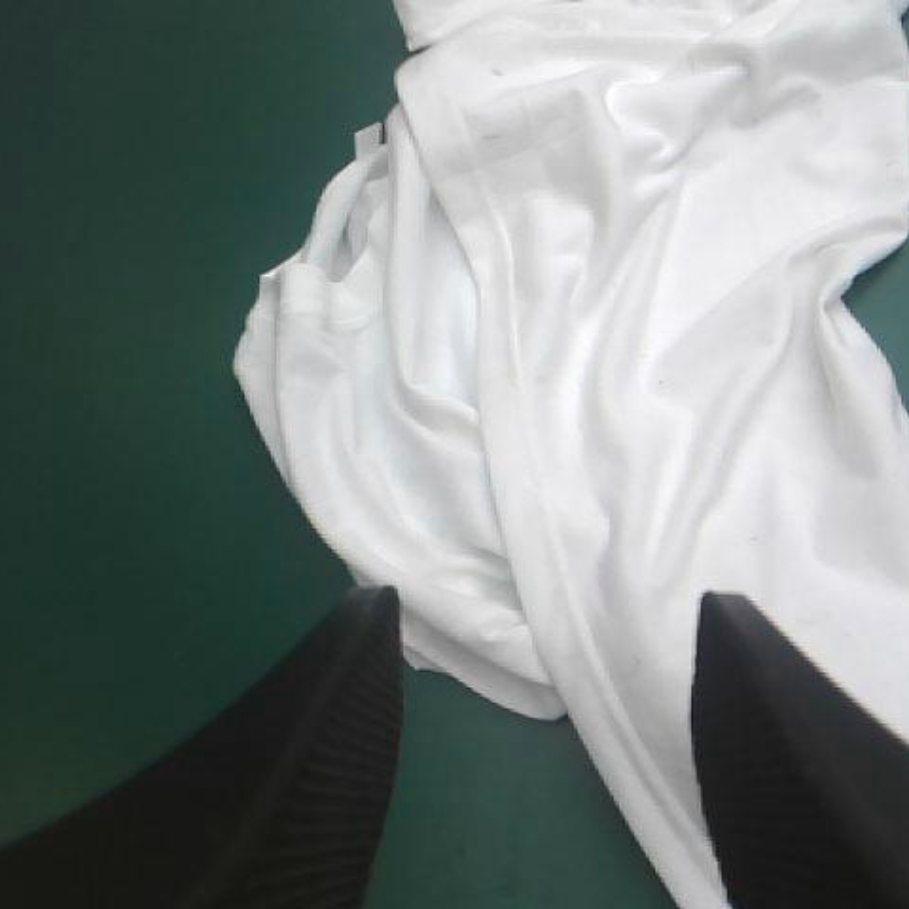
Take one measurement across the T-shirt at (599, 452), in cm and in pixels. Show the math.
True span ≈ 24.5 cm
Edge pixels: (310, 519), (895, 384)
Span in pixels = sqrt((895 - 310)^2 + (519 - 384)^2) = 600 px
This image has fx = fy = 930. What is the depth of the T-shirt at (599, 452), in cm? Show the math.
Distance from the camera = focal length * true span / span in pixels = 930 * 24.5 / 600 = 38.0 cm
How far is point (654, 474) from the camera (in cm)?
38.8
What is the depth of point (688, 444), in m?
0.39
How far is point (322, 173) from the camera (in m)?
0.46
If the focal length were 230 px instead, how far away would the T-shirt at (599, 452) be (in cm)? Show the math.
Distance from the camera = focal length * true span / span in pixels = 230 * 24.5 / 600 = 9.4 cm
